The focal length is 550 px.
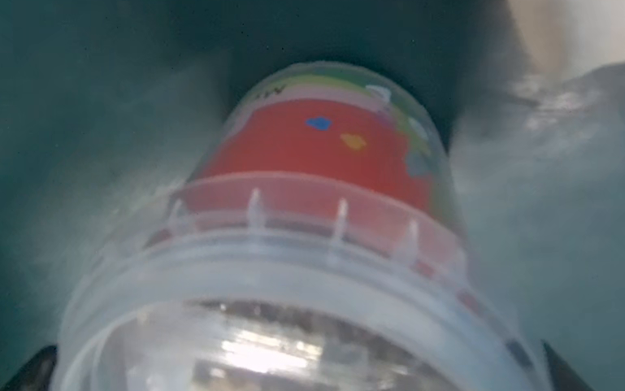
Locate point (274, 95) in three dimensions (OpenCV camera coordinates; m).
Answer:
(-0.008, -0.020, 0.112)

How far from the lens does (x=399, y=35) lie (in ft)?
0.387

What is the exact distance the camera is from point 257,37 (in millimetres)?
122

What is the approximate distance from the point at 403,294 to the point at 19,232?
0.137 m

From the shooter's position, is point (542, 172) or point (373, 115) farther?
point (542, 172)

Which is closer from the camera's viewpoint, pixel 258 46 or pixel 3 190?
pixel 258 46

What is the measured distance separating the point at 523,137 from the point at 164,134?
0.087m

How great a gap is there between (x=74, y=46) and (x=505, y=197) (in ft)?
0.362

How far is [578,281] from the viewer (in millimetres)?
148

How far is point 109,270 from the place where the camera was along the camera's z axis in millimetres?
73

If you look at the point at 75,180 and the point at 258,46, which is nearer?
the point at 258,46

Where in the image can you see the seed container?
[304, 284]

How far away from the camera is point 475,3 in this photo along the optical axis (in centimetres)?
11.2

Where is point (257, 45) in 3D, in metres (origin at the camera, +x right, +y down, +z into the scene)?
(-0.013, -0.033, 0.123)

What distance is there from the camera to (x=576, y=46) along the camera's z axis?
91 millimetres

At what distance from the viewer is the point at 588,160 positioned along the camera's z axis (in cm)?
12.9

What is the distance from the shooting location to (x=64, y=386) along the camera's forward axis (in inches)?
3.00
